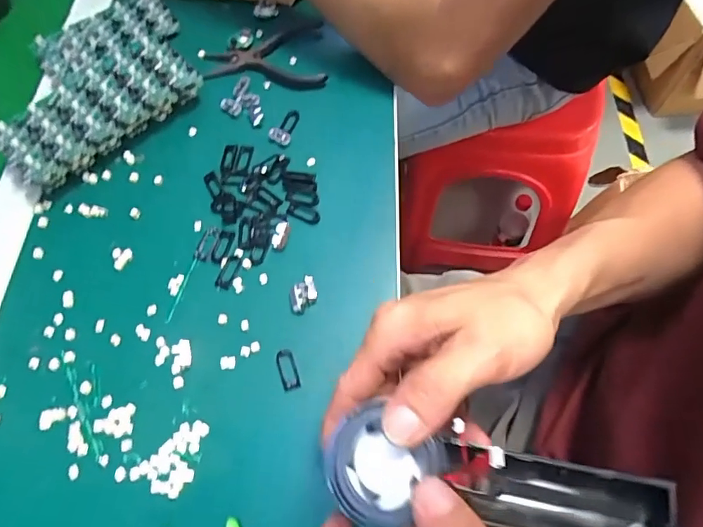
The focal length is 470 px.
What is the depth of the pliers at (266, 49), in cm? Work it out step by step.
Opposite edges: (203, 77), (323, 23)
Real size across the view ≈ 12.5 cm
Apparent size = √((323 - 203)² + (77 - 23)²) = 132 px
Depth = focal length · real size / apparent size = 470 · 12.5 / 132 = 44.5 cm
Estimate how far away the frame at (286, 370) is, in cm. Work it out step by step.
Opposite edges: (281, 349), (293, 390)
Real size across the view ≈ 2.9 cm
Apparent size = √((293 - 281)² + (390 - 349)²) = 43 px
Depth = focal length · real size / apparent size = 470 · 2.9 / 43 = 31.7 cm
